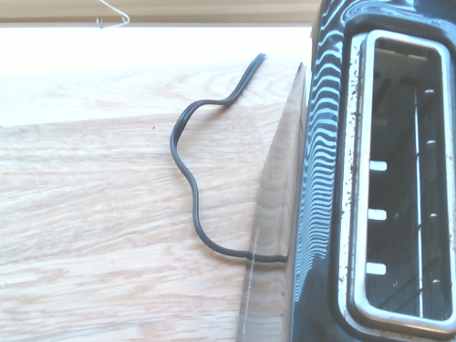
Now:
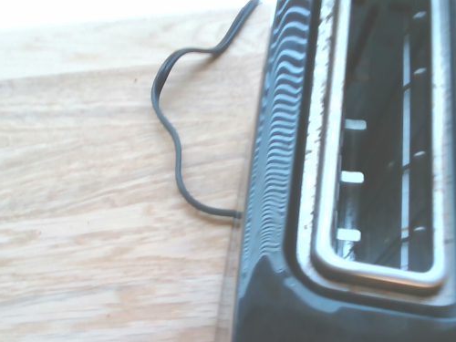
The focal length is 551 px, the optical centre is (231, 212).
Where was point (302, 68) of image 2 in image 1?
[335, 138]
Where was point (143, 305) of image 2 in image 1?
[165, 340]
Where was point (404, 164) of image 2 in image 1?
[419, 223]
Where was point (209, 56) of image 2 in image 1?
[221, 106]
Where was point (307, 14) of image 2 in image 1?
[335, 92]
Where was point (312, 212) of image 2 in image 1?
[346, 267]
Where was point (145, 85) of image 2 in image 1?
[162, 132]
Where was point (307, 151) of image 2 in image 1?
[341, 213]
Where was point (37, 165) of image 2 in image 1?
[63, 207]
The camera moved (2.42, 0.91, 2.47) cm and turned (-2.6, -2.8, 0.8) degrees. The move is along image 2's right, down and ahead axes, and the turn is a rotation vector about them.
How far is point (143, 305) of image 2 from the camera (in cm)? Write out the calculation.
Match in image 1: (165, 340)
Lens distortion: small
Without the rotation = (165, 340) rotated by (2.6, 2.8, -0.8) degrees = (194, 314)
Parallax in x = 194 - 143 = 51 px
Pixels from centre = 194 - 231 = -37 px
Depth = (focal length × move right - pixels from centre × move ahead) / parallax = (551 × 2.42 - (-37) × 2.47) / 51 = (1333.42 - (-91.39)) / 51 = 1424.81 / 51 = 27.9 cm
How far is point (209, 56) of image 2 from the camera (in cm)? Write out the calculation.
Match in image 1: (221, 106)
Lens distortion: small
Without the rotation = (221, 106) rotated by (2.6, 2.8, -0.8) degrees = (246, 80)
Parallax in x = 246 - 209 = 37 px
Pixels from centre = 246 - 231 = 15 px
Depth = (focal length × move right - pixels from centre × move ahead) / parallax = (551 × 2.42 - 15 × 2.47) / 37 = (1333.42 - 37.05) / 37 = 1296.37 / 37 = 35.0 cm
